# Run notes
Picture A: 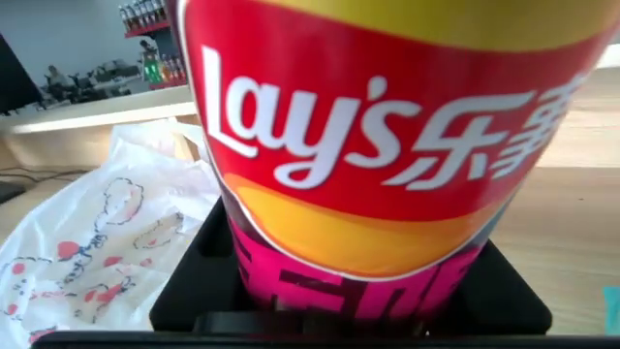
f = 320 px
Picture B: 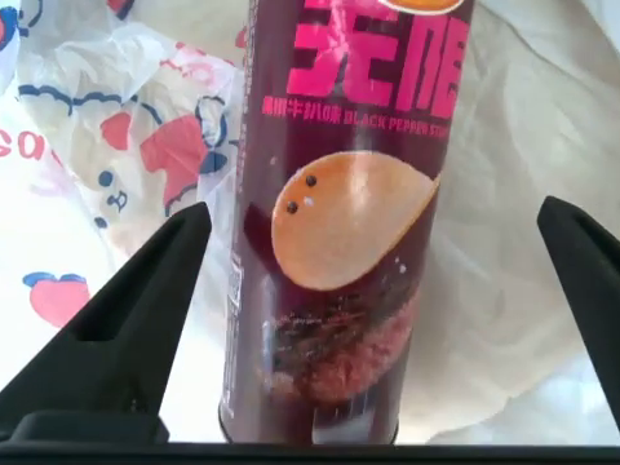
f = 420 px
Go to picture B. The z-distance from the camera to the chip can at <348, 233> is 10.9 centimetres.
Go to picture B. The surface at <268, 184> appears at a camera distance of 11.3 centimetres.
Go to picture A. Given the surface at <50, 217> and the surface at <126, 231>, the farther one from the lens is the surface at <126, 231>.
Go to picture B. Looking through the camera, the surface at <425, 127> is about 10.6 centimetres away.
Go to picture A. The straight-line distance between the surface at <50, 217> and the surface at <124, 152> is 11.6 centimetres.
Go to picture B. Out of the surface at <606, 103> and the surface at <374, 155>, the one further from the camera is the surface at <606, 103>.
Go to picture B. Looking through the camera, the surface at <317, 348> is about 11.7 centimetres away.
